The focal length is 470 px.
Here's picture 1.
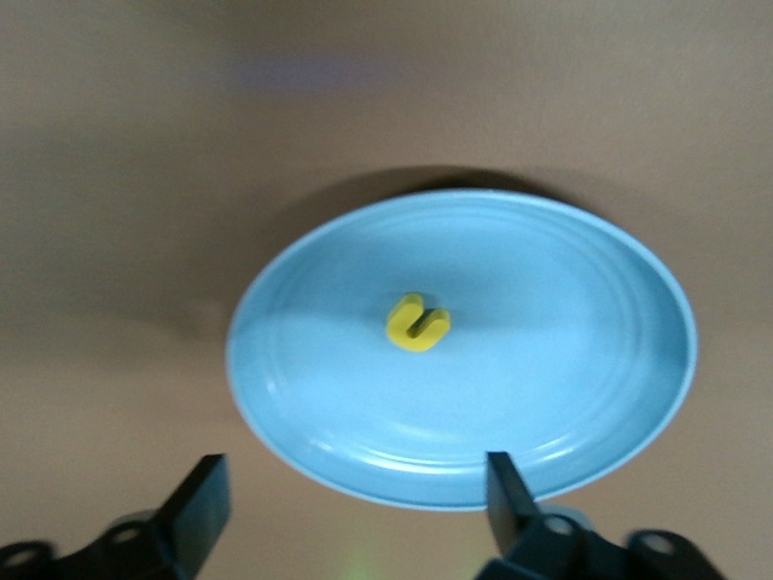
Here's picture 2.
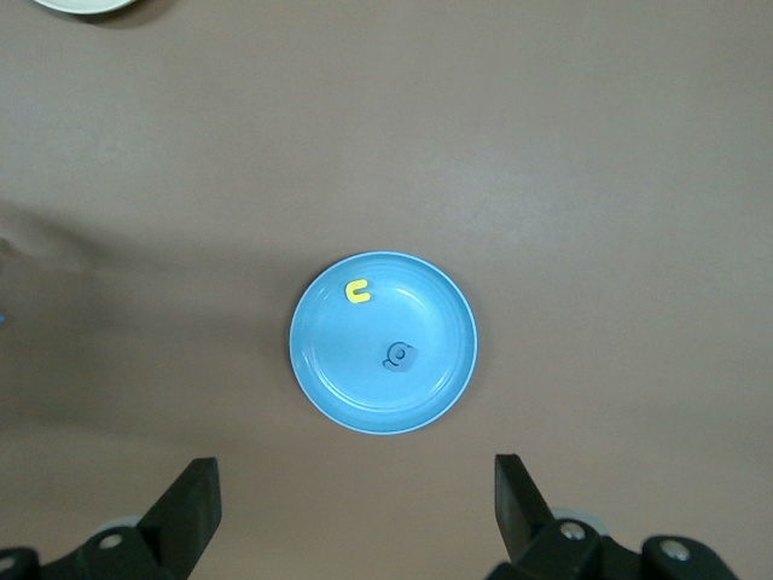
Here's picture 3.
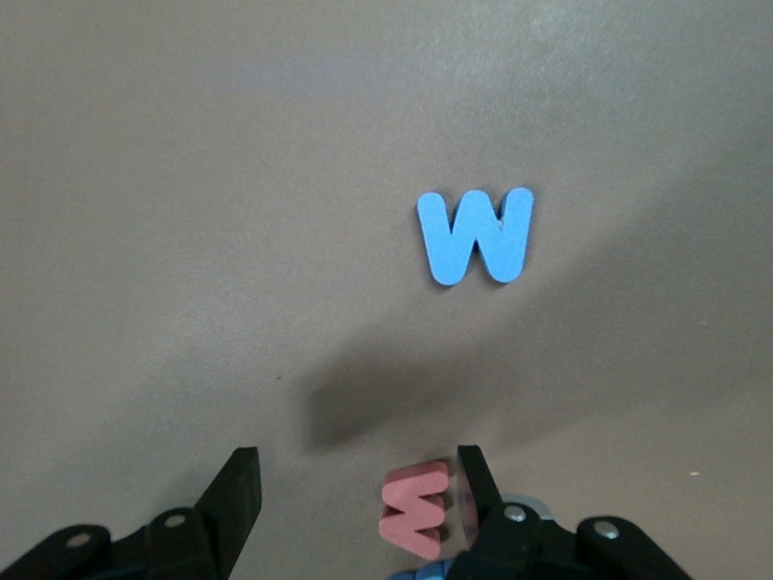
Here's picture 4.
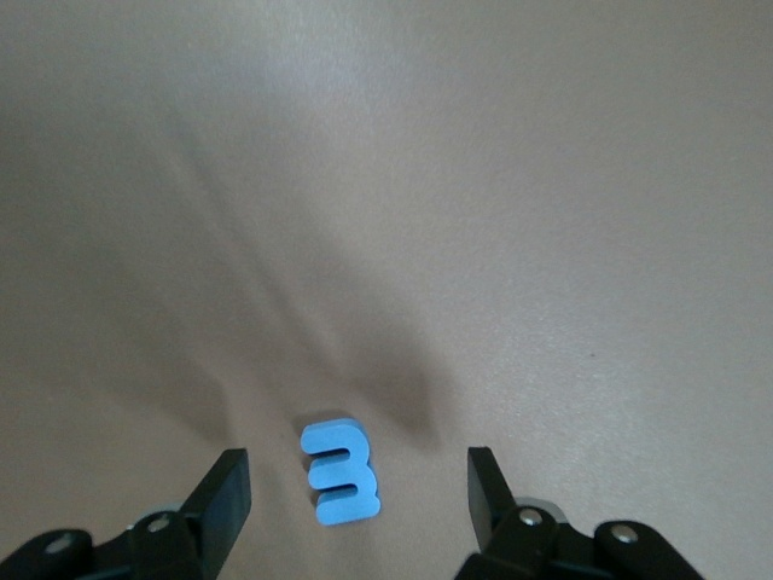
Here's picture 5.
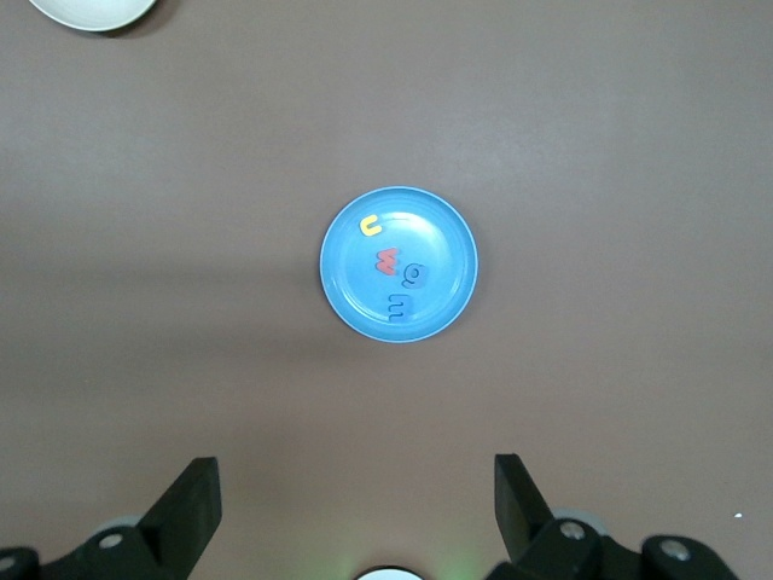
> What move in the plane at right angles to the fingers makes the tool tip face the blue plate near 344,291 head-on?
4.2 cm left, 0.8 cm up
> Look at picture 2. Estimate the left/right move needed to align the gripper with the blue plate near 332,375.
4.8 cm left
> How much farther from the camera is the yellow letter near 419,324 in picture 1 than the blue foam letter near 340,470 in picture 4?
3.5 cm
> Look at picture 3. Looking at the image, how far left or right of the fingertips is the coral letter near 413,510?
2.0 cm right
